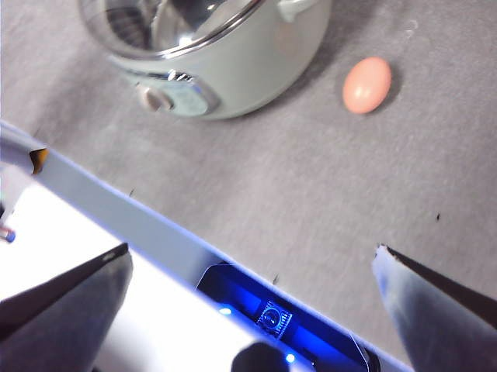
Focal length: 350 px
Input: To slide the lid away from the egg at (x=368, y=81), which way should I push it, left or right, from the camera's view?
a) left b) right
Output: a)
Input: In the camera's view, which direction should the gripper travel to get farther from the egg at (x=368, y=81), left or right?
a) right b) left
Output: b)
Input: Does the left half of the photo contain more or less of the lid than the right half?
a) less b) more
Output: b)
